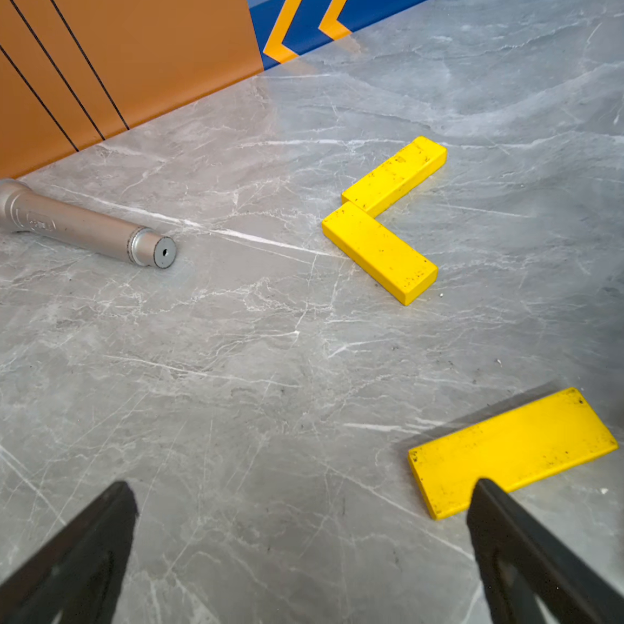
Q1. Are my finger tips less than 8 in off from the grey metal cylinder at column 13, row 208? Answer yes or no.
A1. No.

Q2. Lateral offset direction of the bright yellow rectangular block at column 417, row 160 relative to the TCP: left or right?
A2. Right.

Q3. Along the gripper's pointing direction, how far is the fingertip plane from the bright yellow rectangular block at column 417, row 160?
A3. 9.8 in.

